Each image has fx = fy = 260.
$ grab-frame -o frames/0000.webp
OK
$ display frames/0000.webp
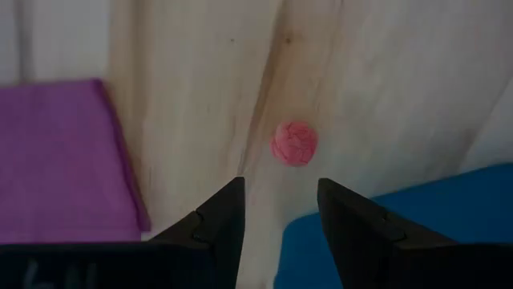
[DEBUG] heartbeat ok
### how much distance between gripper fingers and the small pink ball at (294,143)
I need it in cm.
5.5 cm.

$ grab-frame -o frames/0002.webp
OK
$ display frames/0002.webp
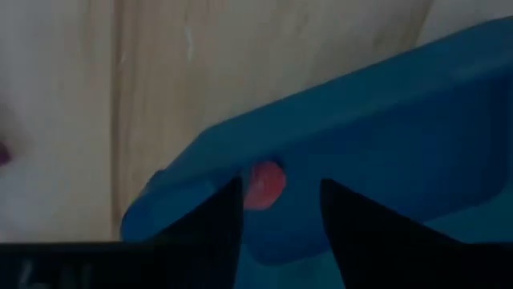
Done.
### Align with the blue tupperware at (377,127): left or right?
Right.

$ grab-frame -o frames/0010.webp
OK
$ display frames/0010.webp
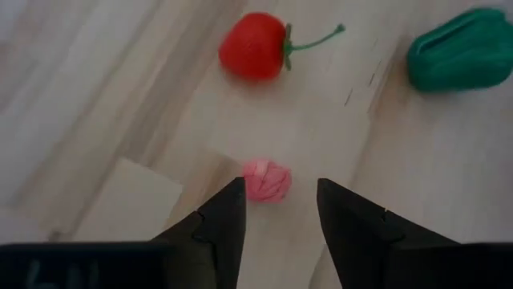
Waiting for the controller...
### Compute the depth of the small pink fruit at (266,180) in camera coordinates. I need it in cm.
14.3 cm.

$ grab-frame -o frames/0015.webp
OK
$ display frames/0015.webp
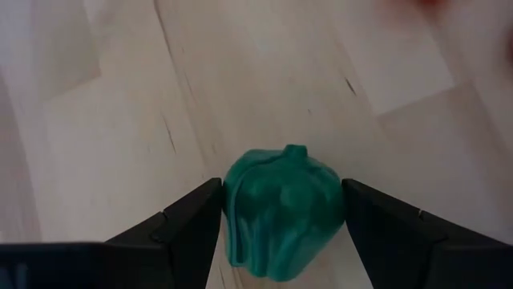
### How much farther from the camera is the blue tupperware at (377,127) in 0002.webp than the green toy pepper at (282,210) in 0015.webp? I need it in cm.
4.6 cm.

